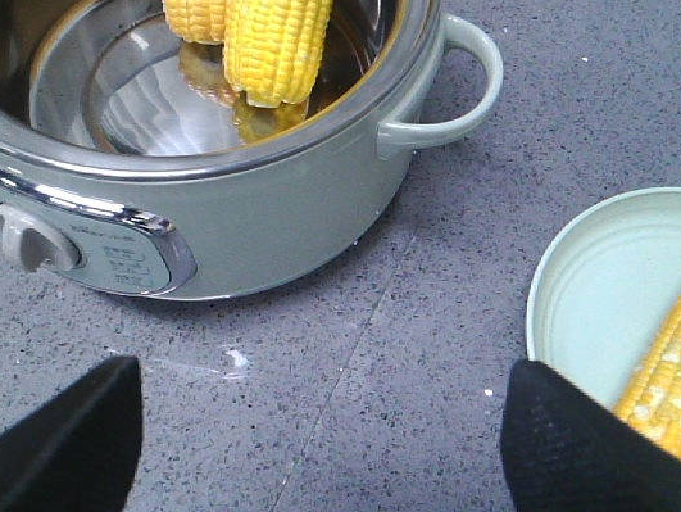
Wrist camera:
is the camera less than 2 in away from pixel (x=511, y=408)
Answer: no
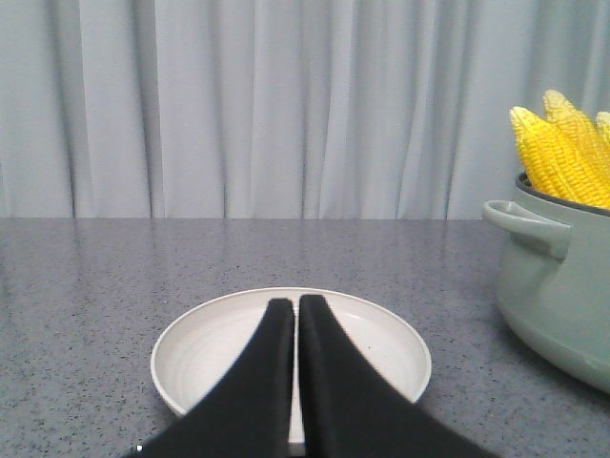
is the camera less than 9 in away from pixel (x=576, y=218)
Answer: no
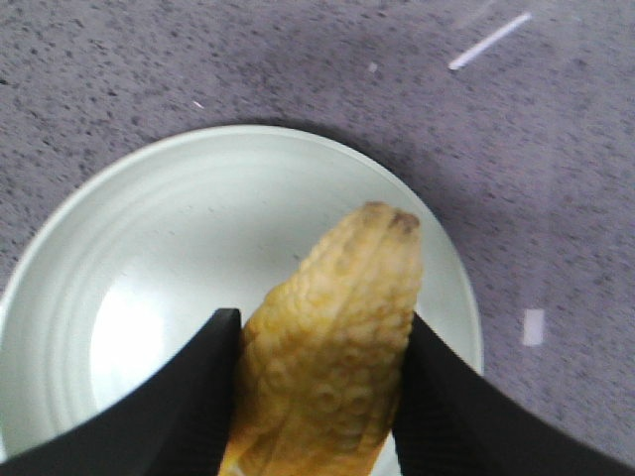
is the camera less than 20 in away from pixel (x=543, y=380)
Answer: yes
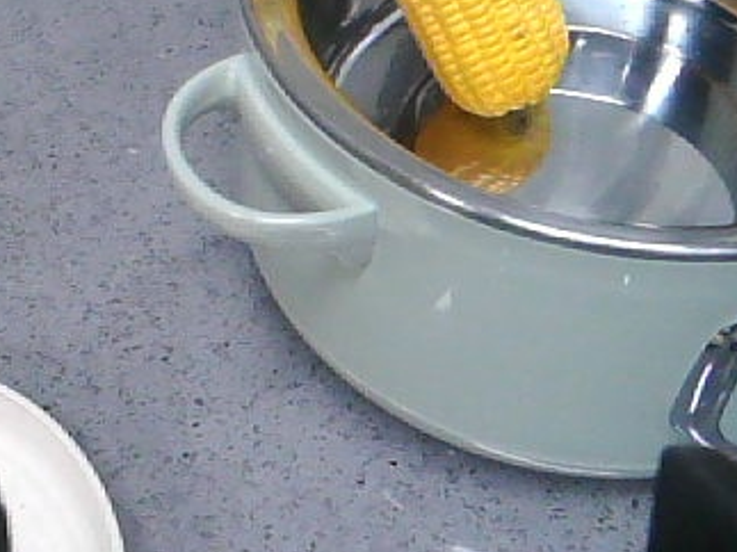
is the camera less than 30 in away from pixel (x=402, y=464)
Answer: yes
